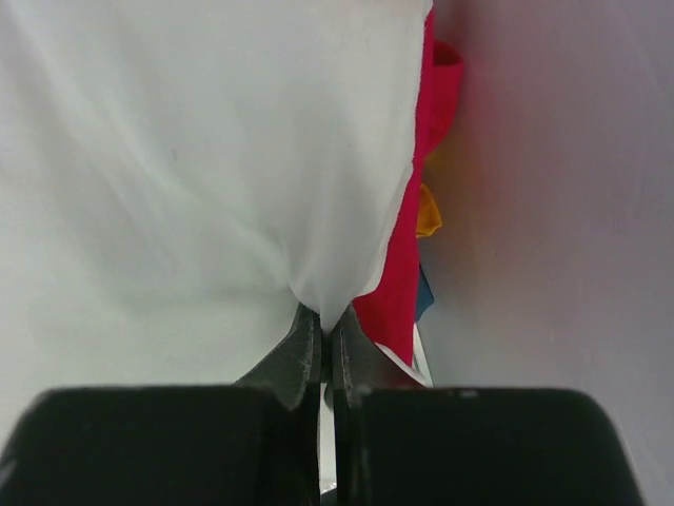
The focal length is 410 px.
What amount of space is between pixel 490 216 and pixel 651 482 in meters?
0.14

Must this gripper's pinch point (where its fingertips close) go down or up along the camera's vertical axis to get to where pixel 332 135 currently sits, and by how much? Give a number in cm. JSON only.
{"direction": "up", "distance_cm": 5.9}

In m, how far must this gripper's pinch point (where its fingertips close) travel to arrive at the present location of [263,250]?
0.03

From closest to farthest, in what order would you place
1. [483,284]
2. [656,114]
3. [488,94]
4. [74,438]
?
[74,438]
[656,114]
[488,94]
[483,284]

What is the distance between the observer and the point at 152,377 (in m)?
0.18

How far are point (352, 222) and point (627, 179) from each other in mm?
90

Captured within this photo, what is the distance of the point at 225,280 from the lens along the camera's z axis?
16.1 centimetres

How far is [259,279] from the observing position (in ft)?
0.52

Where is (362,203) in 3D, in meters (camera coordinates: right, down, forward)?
(0.009, -0.016, 0.137)

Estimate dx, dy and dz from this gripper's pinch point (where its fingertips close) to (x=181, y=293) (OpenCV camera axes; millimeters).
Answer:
(-60, -5, 18)

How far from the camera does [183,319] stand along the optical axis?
17.1 centimetres

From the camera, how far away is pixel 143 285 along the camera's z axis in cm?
16.8

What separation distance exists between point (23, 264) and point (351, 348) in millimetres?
152

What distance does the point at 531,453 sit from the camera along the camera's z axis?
31 mm

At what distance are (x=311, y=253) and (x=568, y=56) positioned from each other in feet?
0.35

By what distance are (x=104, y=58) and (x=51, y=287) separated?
0.10 meters

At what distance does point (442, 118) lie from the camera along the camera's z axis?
0.19 metres

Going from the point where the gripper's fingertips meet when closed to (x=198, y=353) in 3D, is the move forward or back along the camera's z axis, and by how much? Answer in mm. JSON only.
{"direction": "forward", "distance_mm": 25}

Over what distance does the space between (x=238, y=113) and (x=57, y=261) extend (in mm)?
101

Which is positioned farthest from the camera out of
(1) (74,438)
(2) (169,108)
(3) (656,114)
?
(2) (169,108)

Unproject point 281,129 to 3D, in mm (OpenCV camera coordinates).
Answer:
(-18, -41, 137)

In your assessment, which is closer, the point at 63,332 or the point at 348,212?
the point at 348,212

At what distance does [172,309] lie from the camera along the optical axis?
17.0 cm

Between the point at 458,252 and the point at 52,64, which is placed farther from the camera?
the point at 458,252

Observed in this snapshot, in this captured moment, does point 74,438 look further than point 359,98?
No

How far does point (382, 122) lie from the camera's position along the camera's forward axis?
0.428 feet

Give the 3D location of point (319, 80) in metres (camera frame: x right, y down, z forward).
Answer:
(-0.005, -0.054, 0.128)
